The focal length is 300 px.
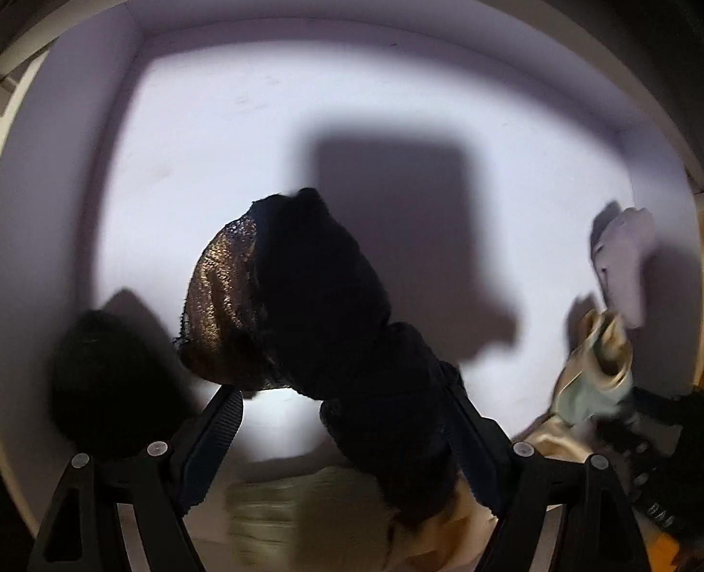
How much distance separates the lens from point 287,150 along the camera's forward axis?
13.9 centimetres

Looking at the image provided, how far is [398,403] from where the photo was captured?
0.324 feet

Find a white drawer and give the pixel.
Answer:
(66,186)

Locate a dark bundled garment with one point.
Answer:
(327, 297)

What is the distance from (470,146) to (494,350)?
11.9cm

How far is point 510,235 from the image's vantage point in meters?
0.156

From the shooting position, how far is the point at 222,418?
0.084 metres

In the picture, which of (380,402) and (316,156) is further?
(316,156)

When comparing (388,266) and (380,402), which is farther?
(388,266)

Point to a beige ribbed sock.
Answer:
(308, 520)

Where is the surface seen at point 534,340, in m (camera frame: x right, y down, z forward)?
(0.113, 0.032, 0.157)

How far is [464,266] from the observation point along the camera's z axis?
0.495 ft

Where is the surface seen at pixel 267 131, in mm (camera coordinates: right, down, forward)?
(-43, -82, 137)

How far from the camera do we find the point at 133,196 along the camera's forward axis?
12.6 centimetres

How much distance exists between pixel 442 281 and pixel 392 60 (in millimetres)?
142

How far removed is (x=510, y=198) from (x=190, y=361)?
191 millimetres

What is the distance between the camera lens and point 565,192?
0.164 meters

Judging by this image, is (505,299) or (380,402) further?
(505,299)

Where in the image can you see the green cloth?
[597, 355]

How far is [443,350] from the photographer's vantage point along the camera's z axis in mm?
149

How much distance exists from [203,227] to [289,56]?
11.6cm
